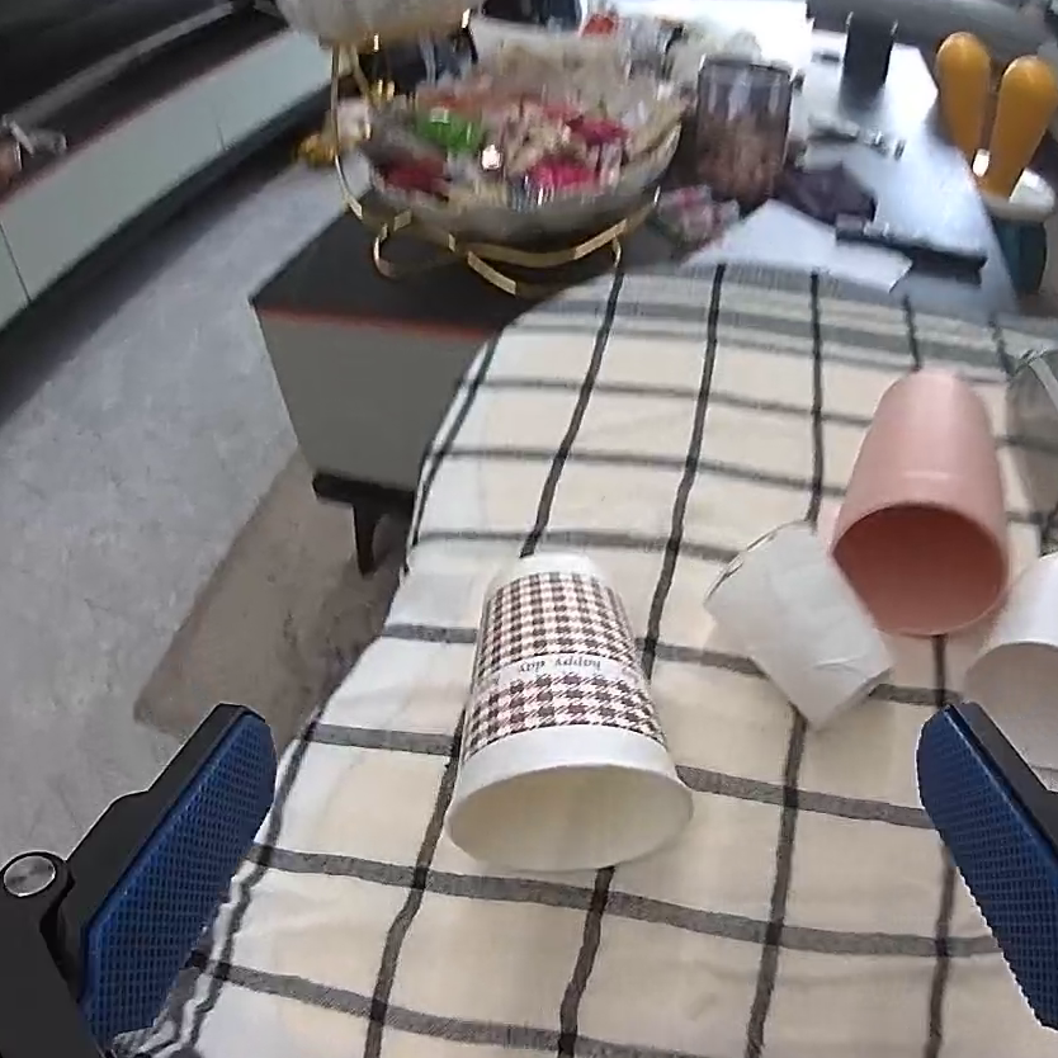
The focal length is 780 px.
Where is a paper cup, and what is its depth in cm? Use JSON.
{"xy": [615, 793], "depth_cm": 23.2}
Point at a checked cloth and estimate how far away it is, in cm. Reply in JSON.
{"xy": [764, 1045], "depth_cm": 19.6}
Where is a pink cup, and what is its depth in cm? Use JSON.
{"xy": [919, 541], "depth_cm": 28.2}
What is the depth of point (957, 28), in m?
1.85
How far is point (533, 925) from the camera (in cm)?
22.7
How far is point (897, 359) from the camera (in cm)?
43.1
